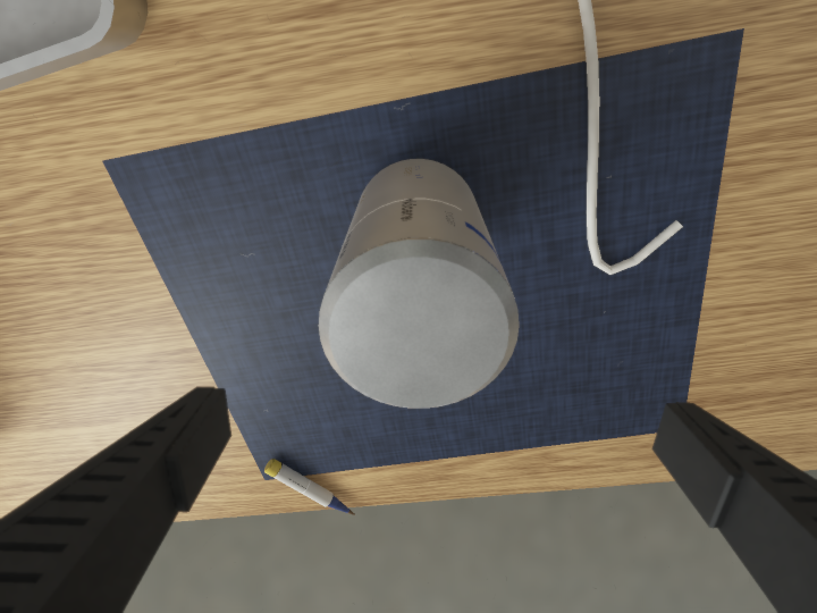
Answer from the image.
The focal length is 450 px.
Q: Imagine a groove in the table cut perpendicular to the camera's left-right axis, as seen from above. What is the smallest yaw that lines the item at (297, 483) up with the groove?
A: 48°
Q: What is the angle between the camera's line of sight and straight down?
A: 30°
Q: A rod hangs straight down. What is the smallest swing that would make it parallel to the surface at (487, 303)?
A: 90°
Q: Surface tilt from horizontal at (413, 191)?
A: 90°
